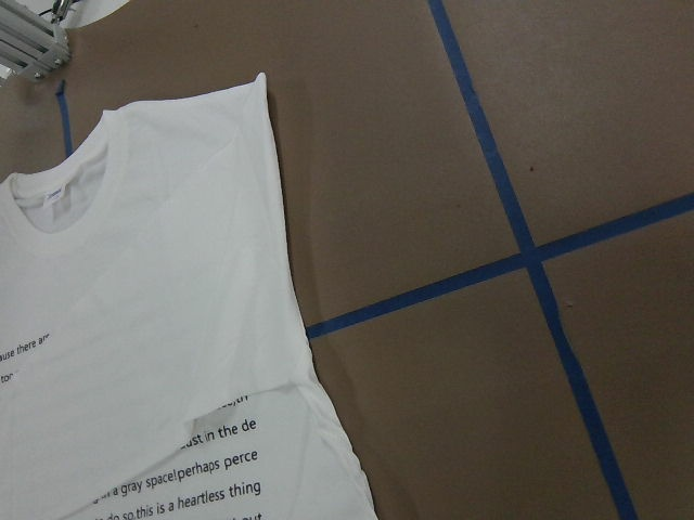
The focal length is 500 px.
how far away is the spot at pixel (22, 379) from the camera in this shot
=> about 505 mm
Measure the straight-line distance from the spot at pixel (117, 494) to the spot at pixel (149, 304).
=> about 166 mm
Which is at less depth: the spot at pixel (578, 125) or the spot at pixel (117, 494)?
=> the spot at pixel (578, 125)
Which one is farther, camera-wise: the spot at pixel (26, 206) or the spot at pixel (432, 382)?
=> the spot at pixel (26, 206)
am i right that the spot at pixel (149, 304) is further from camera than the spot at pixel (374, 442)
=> yes
